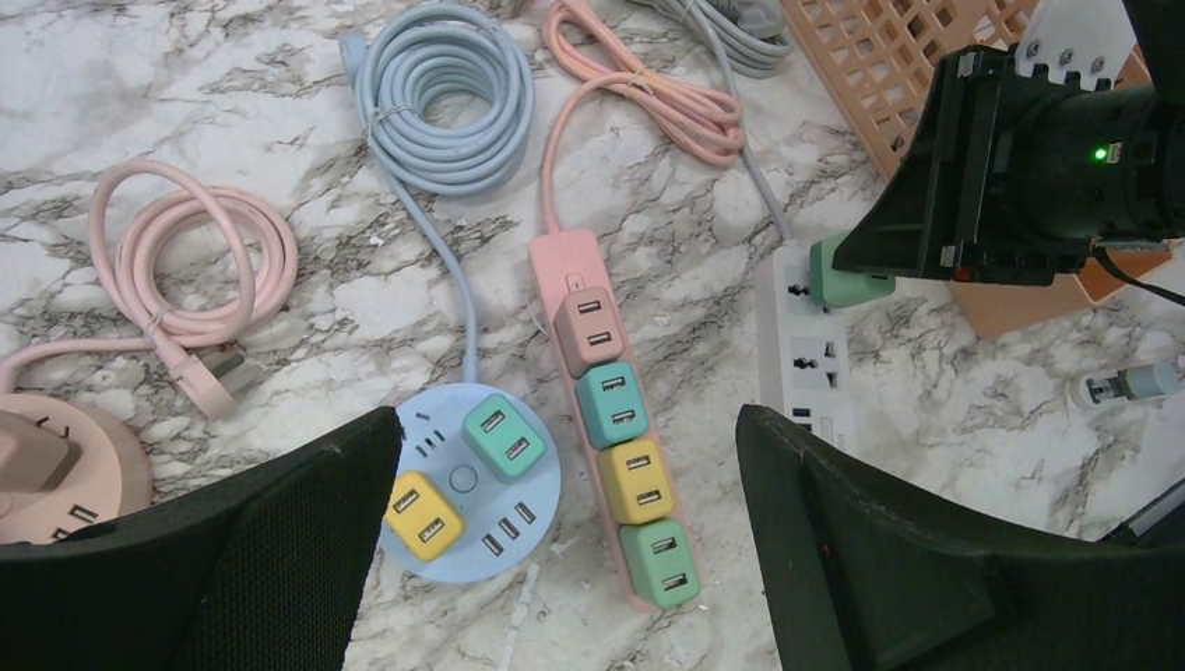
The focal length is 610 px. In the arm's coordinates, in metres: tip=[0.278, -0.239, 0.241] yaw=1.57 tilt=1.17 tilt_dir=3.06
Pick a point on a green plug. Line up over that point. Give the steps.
Green plug: pixel (841, 290)
Spot straight below the gripper: (520, 468)
Gap right in the picture ≈ 0.184 m
Gap up in the picture ≈ 0.106 m
Picture right, in the arm's axes = (cos(yaw), sin(yaw)) = (cos(1.57), sin(1.57)) = (0.001, 1.000)
Picture up, in the arm's axes = (-sin(yaw), cos(yaw)) = (-1.000, 0.001)
Move = gap right × picture right + gap up × picture up = 0.184 × (0.001, 1.000) + 0.106 × (-1.000, 0.001) = (-0.106, 0.184) m
New position = tip + move = (0.278, -0.239) + (-0.106, 0.184) = (0.172, -0.055) m
Length of the move = √((-0.106)² + 0.184²) = 0.212 m
Lined up to begin with (within 0.02 m)? 0.212 ≥ 0.02, so no
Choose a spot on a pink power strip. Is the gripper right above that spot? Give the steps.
Pink power strip: pixel (569, 269)
Spot straight below the gripper: (520, 468)
Gap right in the picture ≈ 0.029 m
Gap up in the picture ≈ 0.125 m
Picture right, in the arm's axes = (cos(yaw), sin(yaw)) = (cos(1.57), sin(1.57)) = (0.001, 1.000)
Picture up, in the arm's axes = (-sin(yaw), cos(yaw)) = (-1.000, 0.001)
Move = gap right × picture right + gap up × picture up = 0.029 × (0.001, 1.000) + 0.125 × (-1.000, 0.001) = (-0.125, 0.029) m
New position = tip + move = (0.278, -0.239) + (-0.125, 0.029) = (0.153, -0.210) m
Length of the move = √((-0.125)² + 0.029²) = 0.128 m
Lined up (within 0.02 m)? 0.128 ≥ 0.02, so no
